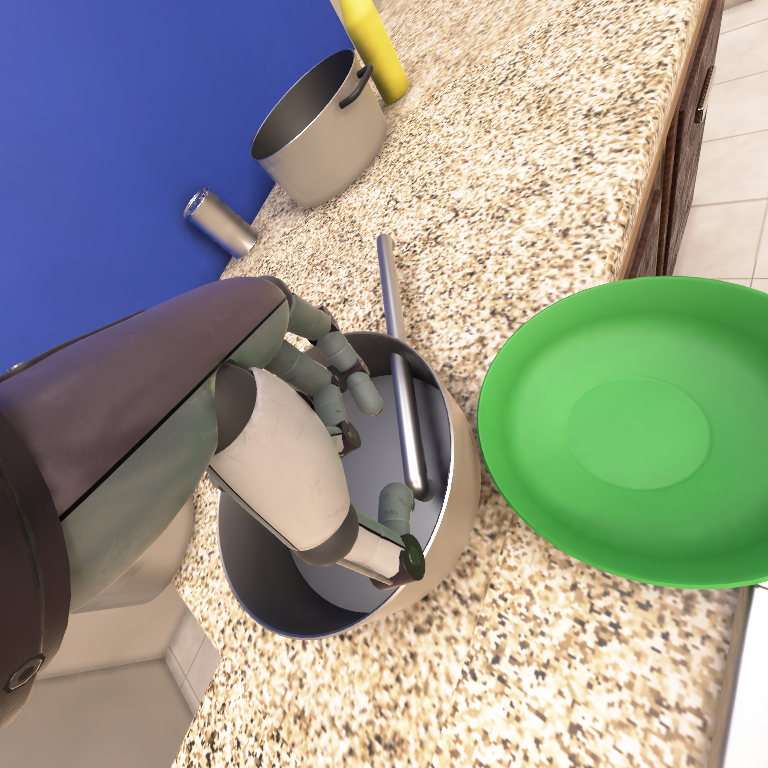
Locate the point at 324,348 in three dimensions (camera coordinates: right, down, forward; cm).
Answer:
(-3.1, -1.9, 18.3)

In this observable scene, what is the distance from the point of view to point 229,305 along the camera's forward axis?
93 mm

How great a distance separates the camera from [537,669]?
0.773ft

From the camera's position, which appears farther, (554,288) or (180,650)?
(180,650)

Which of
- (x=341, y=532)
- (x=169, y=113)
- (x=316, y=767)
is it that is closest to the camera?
(x=341, y=532)

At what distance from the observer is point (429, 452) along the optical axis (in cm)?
34.0

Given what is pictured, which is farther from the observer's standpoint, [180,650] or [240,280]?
[180,650]

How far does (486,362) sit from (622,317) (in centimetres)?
11.9

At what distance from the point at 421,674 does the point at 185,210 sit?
887 millimetres

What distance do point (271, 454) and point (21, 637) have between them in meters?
0.046

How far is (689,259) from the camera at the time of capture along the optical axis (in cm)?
113.6

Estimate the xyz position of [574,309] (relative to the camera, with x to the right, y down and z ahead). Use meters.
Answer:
(0.152, -0.059, 0.278)

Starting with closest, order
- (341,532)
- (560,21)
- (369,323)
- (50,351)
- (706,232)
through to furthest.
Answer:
1. (50,351)
2. (341,532)
3. (369,323)
4. (560,21)
5. (706,232)

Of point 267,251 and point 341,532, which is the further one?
point 267,251

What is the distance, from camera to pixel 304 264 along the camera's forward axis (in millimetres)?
637

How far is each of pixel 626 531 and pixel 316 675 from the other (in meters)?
0.289

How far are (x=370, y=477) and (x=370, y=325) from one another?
0.206m

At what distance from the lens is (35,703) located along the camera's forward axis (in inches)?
48.23

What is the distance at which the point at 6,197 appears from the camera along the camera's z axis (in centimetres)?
56.1

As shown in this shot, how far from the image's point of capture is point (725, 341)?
0.773ft

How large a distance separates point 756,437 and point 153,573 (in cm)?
61.1

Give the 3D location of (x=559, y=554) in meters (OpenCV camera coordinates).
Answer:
(0.128, 0.125, 0.255)

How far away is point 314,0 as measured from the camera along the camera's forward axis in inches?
34.54
